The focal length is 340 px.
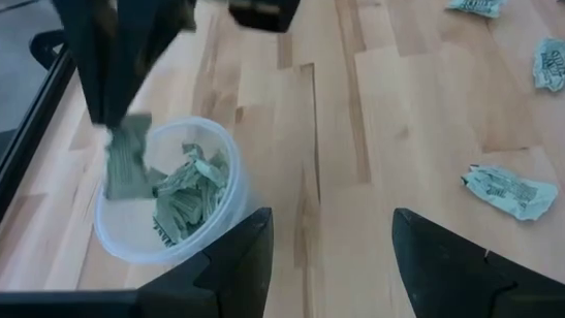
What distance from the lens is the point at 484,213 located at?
0.744 ft

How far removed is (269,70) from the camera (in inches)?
14.79

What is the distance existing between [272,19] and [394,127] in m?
0.142

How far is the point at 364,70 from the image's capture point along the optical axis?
0.332m

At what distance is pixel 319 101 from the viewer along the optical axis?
12.97 inches

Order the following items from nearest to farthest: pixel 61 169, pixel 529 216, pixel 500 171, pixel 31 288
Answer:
pixel 529 216 → pixel 500 171 → pixel 31 288 → pixel 61 169

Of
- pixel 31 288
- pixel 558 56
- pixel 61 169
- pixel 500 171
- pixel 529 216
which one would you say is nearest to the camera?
pixel 529 216

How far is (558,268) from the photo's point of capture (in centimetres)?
19.6

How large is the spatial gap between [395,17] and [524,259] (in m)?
0.271

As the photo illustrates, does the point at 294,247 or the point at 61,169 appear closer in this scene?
the point at 294,247

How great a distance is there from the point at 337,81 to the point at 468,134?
5.31 inches

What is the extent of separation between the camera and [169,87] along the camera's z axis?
416 mm

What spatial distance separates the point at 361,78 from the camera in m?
0.328

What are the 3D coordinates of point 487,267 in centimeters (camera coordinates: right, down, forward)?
(4.1, 2.2, 6.3)

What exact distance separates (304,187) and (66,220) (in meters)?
0.252

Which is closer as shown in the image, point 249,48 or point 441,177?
point 441,177

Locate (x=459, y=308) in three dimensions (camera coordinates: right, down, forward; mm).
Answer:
(37, 31, 66)

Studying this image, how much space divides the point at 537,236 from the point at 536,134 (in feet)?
0.272

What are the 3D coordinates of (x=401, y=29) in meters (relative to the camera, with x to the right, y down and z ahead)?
(0.125, -0.137, 0.346)

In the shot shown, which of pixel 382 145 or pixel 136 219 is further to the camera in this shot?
pixel 382 145

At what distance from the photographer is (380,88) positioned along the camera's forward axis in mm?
315

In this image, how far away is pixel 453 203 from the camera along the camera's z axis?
0.779ft

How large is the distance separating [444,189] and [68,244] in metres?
0.348
